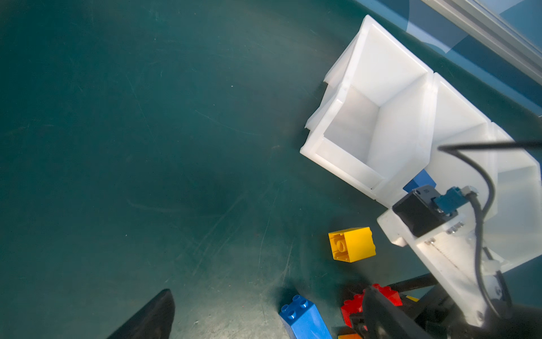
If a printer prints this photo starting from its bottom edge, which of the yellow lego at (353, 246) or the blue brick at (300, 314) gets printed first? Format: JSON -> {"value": "the blue brick"}
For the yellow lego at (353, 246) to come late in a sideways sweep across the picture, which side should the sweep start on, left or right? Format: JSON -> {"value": "left"}
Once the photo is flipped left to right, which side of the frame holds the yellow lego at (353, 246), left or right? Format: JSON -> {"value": "left"}
